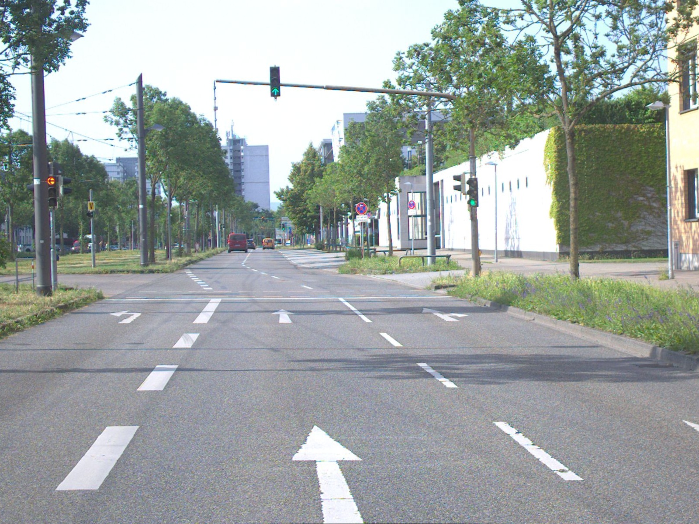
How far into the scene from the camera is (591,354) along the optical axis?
1865 centimetres

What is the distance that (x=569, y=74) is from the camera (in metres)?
32.3

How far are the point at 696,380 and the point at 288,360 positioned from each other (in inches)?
195

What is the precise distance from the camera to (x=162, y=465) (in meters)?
9.76

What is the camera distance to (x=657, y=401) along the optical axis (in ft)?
43.7

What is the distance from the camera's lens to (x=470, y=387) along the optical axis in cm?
1475

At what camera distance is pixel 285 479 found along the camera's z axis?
916 cm

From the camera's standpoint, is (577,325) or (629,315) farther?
(577,325)

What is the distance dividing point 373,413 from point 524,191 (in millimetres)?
65161

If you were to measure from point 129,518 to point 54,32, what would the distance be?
82.0ft

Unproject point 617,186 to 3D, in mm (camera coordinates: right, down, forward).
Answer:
(11619, -3240, 64559)

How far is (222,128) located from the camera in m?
74.8

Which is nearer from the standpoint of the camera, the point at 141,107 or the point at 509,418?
the point at 509,418

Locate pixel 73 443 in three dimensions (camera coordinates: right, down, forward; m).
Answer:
(-1.98, 1.29, 10.79)

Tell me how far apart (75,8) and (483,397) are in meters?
19.6

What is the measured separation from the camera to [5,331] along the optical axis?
2237 cm

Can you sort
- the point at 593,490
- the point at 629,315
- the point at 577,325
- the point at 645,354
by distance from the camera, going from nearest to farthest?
the point at 593,490, the point at 645,354, the point at 629,315, the point at 577,325

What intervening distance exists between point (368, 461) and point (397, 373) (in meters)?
6.27

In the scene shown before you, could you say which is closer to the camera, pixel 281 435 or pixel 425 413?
pixel 281 435

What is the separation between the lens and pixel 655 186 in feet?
212

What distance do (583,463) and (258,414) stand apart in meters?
3.42

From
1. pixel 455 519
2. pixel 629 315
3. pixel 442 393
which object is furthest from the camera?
pixel 629 315

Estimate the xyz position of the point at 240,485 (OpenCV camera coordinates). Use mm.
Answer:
(-646, 1320, 8905)
